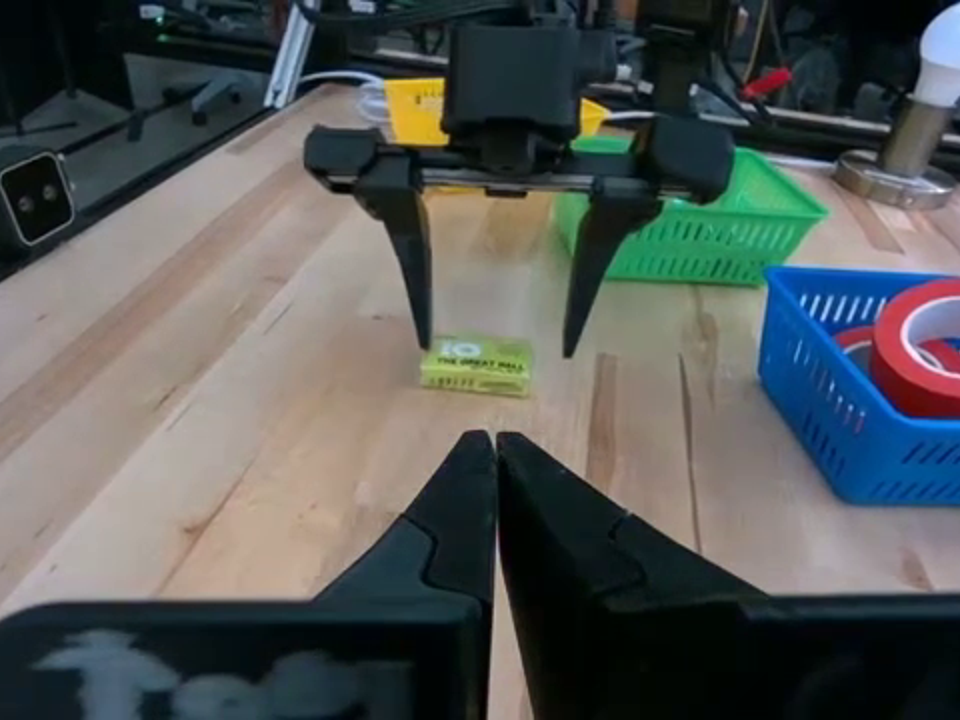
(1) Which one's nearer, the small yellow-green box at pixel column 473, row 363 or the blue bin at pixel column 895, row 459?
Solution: The blue bin.
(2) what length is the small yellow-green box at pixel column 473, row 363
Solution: About 5.1 cm.
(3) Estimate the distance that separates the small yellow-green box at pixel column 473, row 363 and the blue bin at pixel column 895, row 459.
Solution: About 17.4 cm.
